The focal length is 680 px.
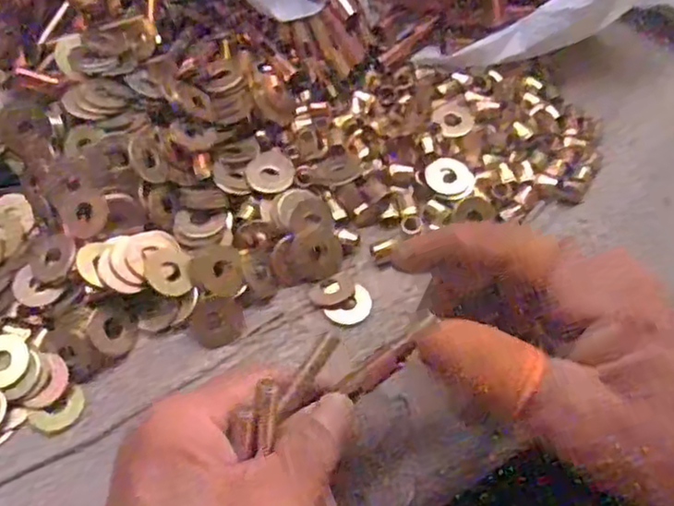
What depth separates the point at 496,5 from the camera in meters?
0.346

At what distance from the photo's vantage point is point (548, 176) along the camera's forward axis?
1.043ft

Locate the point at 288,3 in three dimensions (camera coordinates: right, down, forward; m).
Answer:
(-0.026, -0.132, 0.357)

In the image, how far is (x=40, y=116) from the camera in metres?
0.297

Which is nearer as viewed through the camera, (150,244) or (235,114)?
(150,244)

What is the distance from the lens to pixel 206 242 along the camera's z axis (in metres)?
0.285

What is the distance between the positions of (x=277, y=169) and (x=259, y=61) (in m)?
0.069

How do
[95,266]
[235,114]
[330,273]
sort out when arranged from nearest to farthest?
[95,266]
[330,273]
[235,114]

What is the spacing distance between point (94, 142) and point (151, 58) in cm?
5.2

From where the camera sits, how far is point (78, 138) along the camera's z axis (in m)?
0.290

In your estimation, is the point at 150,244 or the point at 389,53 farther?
the point at 389,53

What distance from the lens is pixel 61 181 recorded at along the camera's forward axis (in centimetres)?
28.7

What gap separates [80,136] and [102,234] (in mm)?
46

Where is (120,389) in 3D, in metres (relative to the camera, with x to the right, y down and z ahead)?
(-0.084, 0.053, 0.263)

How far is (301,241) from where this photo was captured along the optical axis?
29.1 cm

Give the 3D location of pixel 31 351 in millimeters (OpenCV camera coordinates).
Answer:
(-120, 39, 267)

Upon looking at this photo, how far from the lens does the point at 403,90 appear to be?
1.125ft

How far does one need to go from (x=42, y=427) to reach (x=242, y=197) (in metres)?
0.122

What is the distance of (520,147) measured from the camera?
322mm

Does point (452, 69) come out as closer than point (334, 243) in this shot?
No

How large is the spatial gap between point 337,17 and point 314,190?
0.349ft

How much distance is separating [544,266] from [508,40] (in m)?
0.169

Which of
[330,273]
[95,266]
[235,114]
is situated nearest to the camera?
[95,266]
